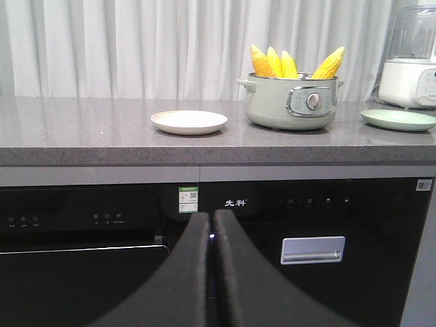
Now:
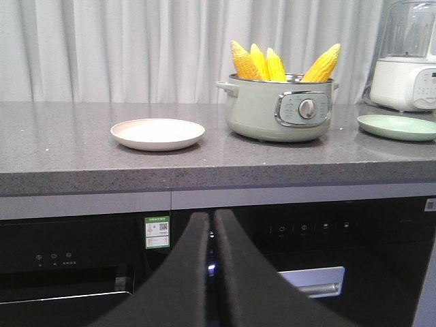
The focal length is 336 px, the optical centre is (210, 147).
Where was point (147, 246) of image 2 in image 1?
[180, 211]
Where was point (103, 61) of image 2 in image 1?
[138, 63]
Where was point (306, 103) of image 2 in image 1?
[312, 96]
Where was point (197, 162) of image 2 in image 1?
[221, 143]
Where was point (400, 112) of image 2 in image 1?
[405, 108]
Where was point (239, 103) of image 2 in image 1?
[256, 97]
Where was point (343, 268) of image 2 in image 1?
[343, 237]
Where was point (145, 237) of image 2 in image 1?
[178, 203]
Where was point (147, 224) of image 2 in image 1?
[180, 192]
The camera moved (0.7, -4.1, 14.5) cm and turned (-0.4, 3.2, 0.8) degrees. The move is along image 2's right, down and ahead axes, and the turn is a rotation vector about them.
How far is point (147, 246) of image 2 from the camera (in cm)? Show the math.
Same point in image 1: (180, 211)
Lens distortion: small
Without the rotation = (180, 211) rotated by (0.4, -3.2, -0.8) degrees = (162, 210)
Shift in y = 210 - 246 = -36 px
Pixels from centre = 210 - 147 = 63 px
Depth = (focal length · move down - pixels from centre · move ahead) / shift = (336 · (-4.1) - 63 · 14.5) / (-36) = (-1377.6 - 913.5) / (-36) = -2291.1 / (-36) = 63.6 cm
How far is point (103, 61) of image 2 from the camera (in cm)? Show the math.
Same point in image 1: (138, 63)
Lens distortion: small
Without the rotation = (138, 63) rotated by (0.4, -3.2, -0.8) degrees = (117, 60)
Shift in x = 117 - 103 = 14 px
Pixels from centre = 117 - 210 = -93 px
Depth = (focal length · move right - pixels from centre · move ahead) / shift = (336 · 0.7 - (-93) · 14.5) / 14 = (235.2 - (-1348.5)) / 14 = 1583.7 / 14 = 113.1 cm
